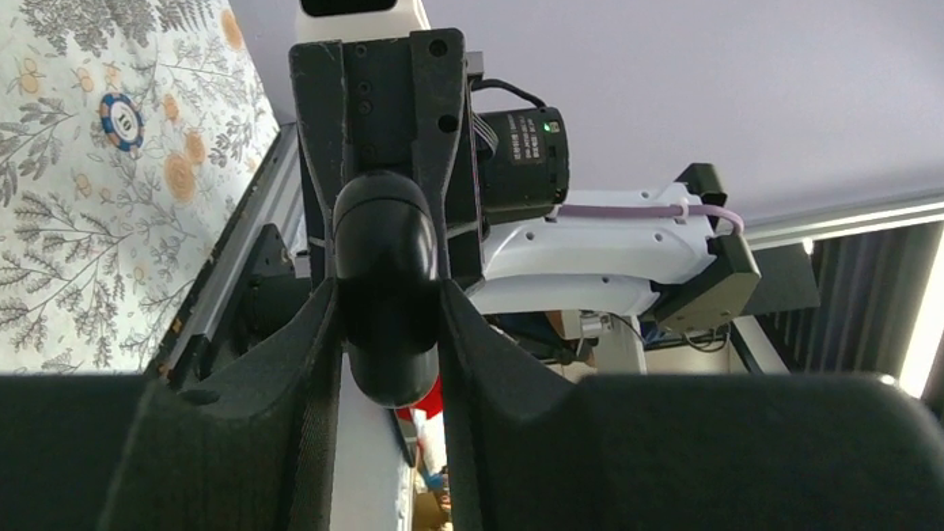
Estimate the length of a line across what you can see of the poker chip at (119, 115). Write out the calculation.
True span ≈ 4.0 cm
Endpoints: (112, 92), (131, 150)
Span in pixels = √((131 − 112)² + (150 − 92)²) = 61 px
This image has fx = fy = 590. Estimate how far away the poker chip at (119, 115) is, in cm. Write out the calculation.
Depth = focal length × true span ÷ span in pixels = 590 × 4.0 ÷ 61 = 38.7 cm
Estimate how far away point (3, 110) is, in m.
0.294
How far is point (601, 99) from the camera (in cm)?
71.7
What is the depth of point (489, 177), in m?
0.310
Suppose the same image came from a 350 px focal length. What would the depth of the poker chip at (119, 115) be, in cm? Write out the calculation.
Depth = focal length × true span ÷ span in pixels = 350 × 4.0 ÷ 61 = 23.0 cm
